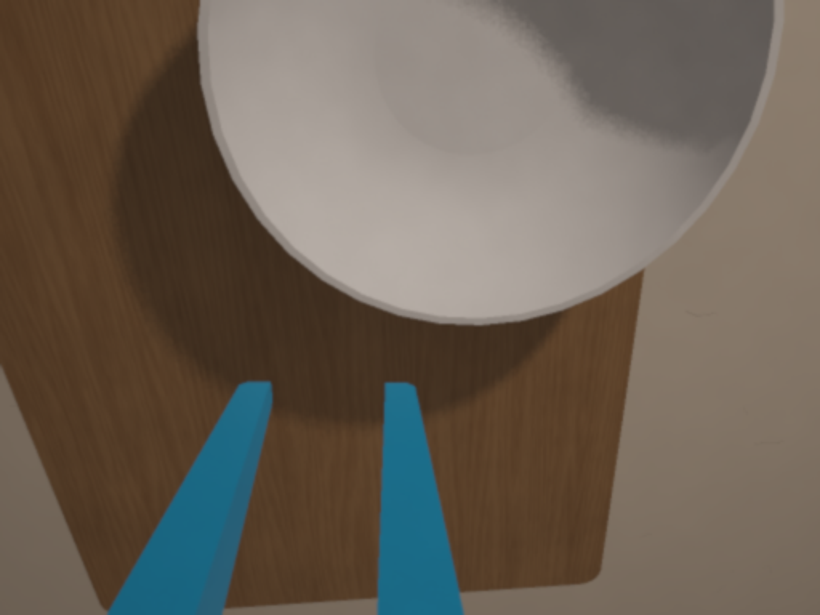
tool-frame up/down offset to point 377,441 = Down 16.6 centimeters
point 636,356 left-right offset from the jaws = Right 12.2 centimeters
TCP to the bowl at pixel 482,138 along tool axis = 17.9 centimeters
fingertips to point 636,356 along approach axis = 18.7 centimeters
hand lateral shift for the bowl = Right 4.2 centimeters
